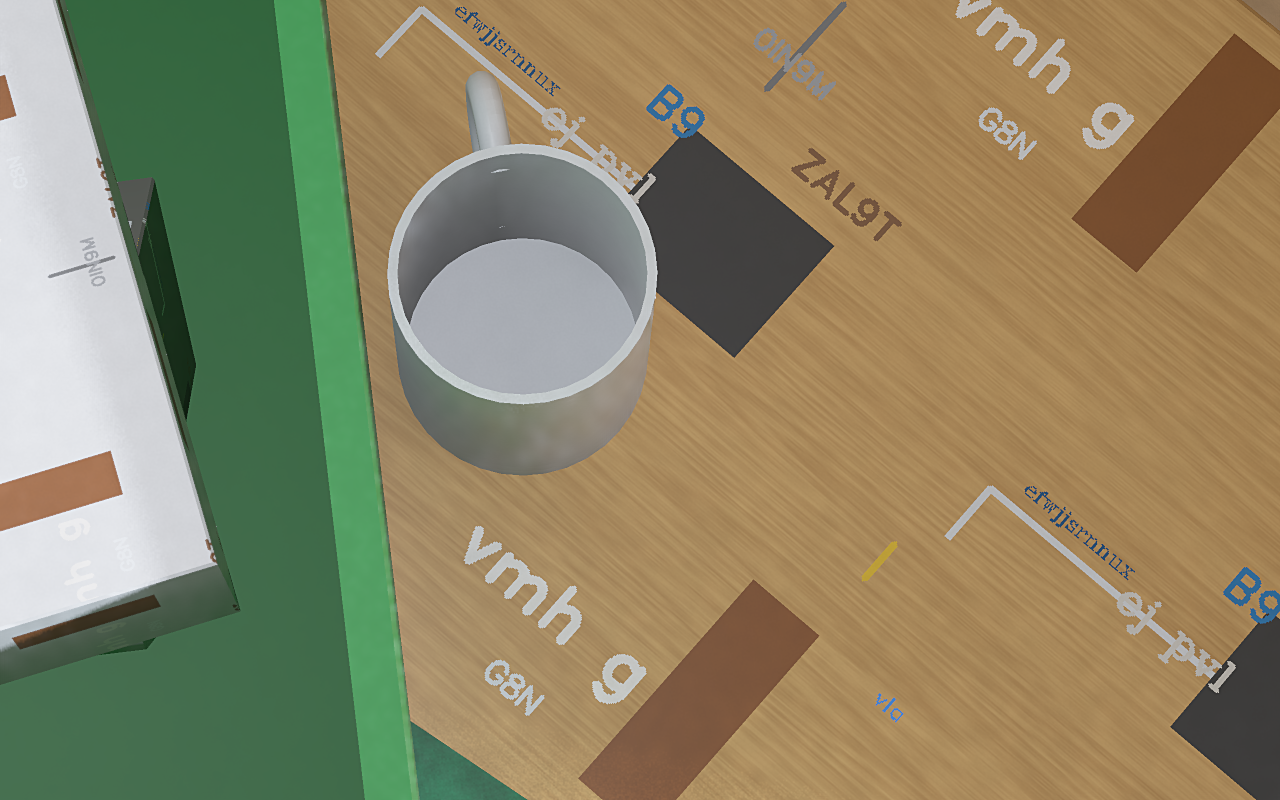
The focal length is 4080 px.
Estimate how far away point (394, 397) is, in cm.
131.7
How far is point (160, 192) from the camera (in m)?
1.33
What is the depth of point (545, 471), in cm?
130.9
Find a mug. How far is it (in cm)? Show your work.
Pixel: (521, 300)
Edge pixels: (396, 228), (648, 350)
Apparent span = sqrt((648 - 396)^2 + (350 - 228)^2) = 280 px
Real span: about 8.5 cm
Depth = focal length * real span / apparent span = 4080 * 8.5 / 280 = 123.9 cm
